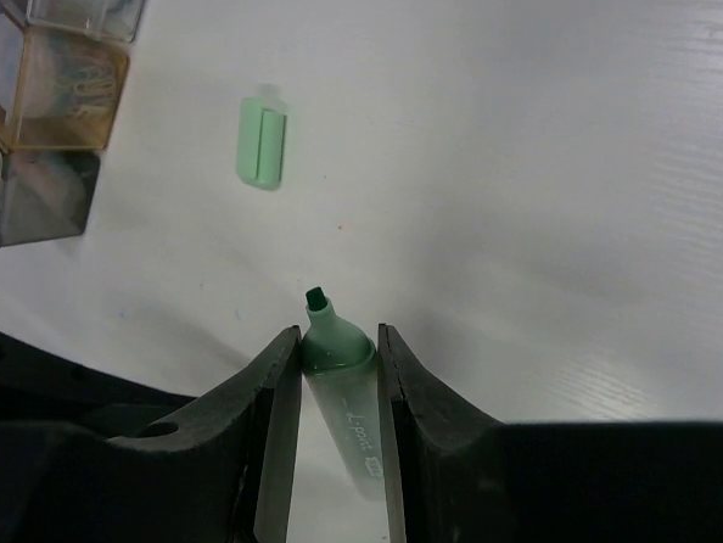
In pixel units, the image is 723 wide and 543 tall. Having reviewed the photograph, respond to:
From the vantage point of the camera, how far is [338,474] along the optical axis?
278 mm

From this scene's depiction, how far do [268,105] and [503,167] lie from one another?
0.132 metres

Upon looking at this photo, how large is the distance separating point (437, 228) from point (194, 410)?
6.04 inches

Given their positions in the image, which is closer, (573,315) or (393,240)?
(573,315)

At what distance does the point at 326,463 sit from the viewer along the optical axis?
28.2 centimetres

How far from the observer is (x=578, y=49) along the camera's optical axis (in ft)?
0.569

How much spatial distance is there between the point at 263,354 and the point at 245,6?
0.214 meters

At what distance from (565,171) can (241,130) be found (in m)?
0.157

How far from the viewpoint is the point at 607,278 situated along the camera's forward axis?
7.15 inches

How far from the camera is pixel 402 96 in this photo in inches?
8.42

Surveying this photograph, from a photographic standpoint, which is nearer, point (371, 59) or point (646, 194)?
point (646, 194)

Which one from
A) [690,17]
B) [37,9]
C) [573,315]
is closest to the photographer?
[690,17]

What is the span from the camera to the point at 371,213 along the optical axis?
234 millimetres

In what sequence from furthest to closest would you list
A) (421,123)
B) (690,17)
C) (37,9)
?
(37,9)
(421,123)
(690,17)

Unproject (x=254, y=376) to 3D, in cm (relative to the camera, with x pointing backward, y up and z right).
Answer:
(-10.0, -2.2, -2.2)

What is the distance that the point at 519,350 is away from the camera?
20.6 centimetres

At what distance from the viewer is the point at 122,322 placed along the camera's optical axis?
1.238 ft

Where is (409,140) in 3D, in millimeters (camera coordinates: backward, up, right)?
(-216, 59, 22)

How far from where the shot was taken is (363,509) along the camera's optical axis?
273 millimetres

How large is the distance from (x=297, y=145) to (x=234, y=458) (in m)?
0.208

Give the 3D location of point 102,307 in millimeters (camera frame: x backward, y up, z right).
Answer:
(-390, -29, -212)

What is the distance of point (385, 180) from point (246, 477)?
0.572 ft

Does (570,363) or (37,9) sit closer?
(570,363)
